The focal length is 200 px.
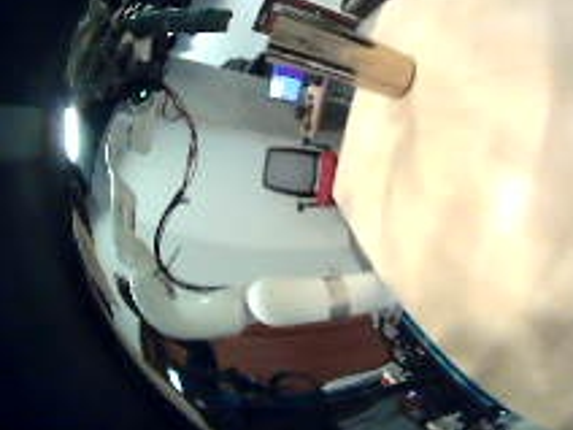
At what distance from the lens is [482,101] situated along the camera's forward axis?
13.3cm

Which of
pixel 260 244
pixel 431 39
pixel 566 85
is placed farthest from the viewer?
pixel 260 244

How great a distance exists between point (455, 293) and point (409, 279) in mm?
107

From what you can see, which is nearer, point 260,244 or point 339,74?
point 339,74

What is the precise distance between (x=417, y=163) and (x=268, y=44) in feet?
1.057

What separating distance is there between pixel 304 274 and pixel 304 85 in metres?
1.854

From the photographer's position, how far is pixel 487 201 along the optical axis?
0.152 meters

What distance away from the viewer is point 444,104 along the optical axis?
0.202 m

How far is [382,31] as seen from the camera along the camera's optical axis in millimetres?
421

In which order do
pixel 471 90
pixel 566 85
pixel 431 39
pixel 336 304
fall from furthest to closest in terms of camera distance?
1. pixel 336 304
2. pixel 431 39
3. pixel 471 90
4. pixel 566 85

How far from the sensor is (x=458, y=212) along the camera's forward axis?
0.661 feet

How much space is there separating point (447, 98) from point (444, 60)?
7.7 cm

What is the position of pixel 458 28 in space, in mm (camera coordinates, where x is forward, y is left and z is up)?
(143, -224, 286)

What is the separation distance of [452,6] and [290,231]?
232.6cm

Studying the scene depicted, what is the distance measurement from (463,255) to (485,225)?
0.178ft

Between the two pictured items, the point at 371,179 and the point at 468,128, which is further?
the point at 371,179

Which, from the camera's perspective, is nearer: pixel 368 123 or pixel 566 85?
pixel 566 85

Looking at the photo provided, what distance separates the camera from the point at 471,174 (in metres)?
0.171

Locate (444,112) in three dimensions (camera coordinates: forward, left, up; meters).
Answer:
(0.204, -0.213, 0.141)

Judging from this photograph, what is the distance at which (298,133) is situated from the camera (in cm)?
271.7

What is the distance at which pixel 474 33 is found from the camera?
0.382 ft

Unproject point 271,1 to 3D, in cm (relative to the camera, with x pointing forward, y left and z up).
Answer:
(248.4, 82.4, 315.8)

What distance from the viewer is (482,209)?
0.529 feet
